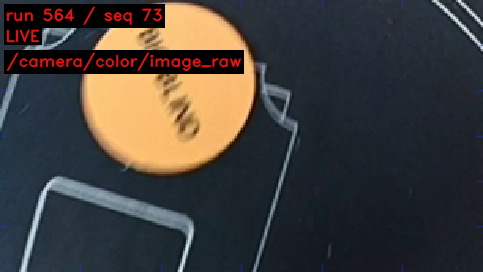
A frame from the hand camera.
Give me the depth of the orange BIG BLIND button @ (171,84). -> 146 millimeters, roughly.
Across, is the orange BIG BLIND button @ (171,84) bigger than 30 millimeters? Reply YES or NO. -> YES
